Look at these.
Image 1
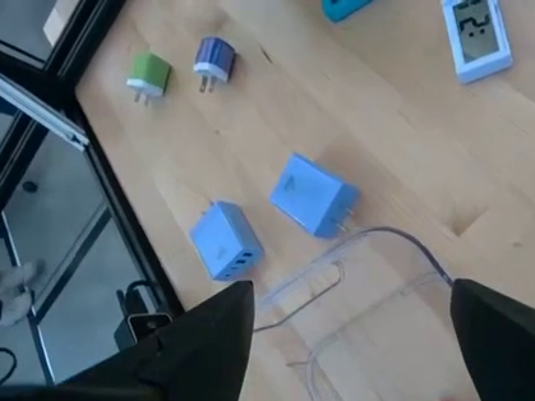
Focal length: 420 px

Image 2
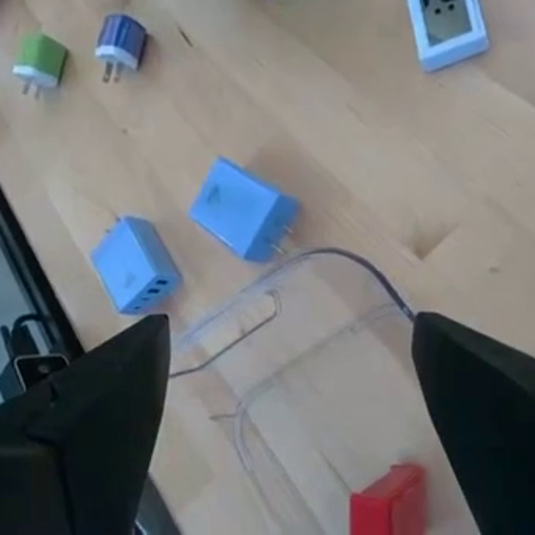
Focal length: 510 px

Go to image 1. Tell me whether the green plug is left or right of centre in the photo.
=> Left
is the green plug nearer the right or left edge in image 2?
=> Left
